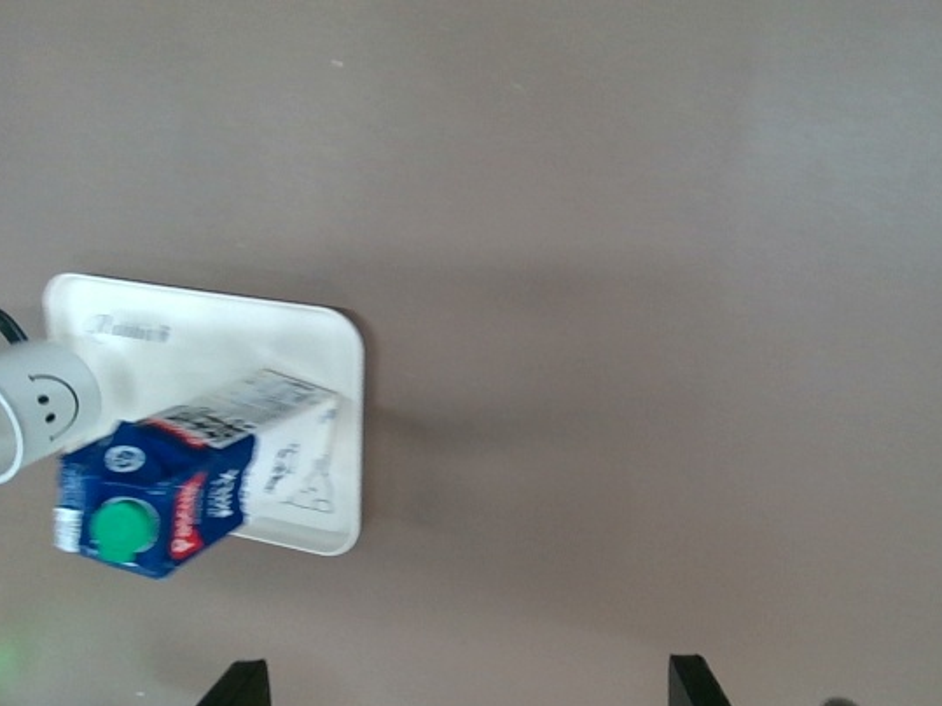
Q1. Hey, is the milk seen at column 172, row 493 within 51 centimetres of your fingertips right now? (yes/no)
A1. Yes

